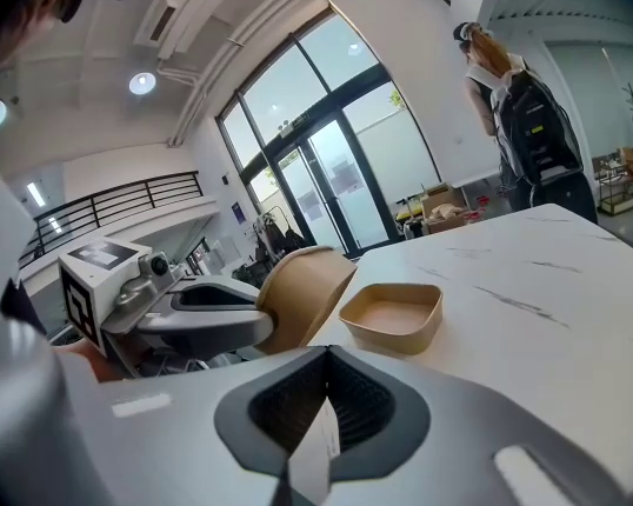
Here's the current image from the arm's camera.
[request] Find the distance between the point at (213, 186) and the camera. [meters] Digits only.
[reply] 4.14
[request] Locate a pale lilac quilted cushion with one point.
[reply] No pale lilac quilted cushion in this image
[request] Give the pixel coordinates of the held container.
[reply] (306, 295)
[request] For this image, determine the depth of the point at (190, 142). [meters] Digits only.
[reply] 4.03
